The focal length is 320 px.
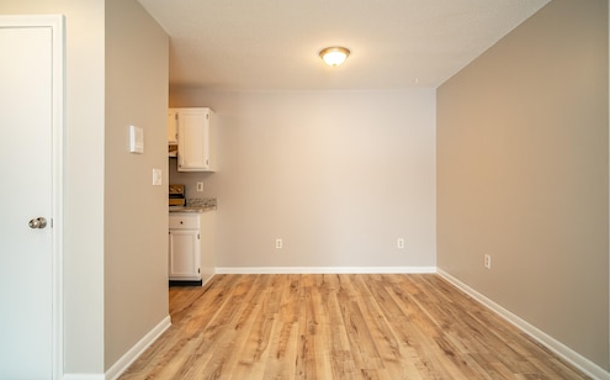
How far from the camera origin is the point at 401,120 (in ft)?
14.1

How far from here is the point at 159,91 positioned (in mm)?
2492

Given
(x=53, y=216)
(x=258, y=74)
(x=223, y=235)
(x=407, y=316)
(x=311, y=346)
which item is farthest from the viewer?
(x=223, y=235)

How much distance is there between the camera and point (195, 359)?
215cm

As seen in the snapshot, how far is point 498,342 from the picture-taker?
234 centimetres

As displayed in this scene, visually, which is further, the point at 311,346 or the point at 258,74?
the point at 258,74

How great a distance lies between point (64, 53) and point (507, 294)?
3648 millimetres

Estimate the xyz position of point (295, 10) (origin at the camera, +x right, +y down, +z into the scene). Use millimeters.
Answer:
(-70, -1313, 2313)

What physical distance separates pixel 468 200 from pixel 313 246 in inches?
78.3

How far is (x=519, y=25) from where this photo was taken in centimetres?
250

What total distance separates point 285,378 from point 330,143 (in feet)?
9.82

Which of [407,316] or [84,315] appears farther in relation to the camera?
[407,316]

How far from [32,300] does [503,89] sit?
147 inches

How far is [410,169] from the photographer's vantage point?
169 inches

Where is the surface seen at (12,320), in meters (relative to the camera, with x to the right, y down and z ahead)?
(-1.67, 0.74, 1.88)

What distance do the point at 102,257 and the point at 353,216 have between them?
120 inches

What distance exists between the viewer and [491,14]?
7.68 feet

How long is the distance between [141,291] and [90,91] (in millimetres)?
1334

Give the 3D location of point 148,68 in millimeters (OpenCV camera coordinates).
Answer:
(-1145, -893, 2349)

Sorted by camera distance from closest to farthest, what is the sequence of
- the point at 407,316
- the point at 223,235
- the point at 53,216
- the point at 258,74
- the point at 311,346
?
the point at 53,216, the point at 311,346, the point at 407,316, the point at 258,74, the point at 223,235

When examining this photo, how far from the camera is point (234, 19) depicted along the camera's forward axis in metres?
2.44

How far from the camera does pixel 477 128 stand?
10.5ft
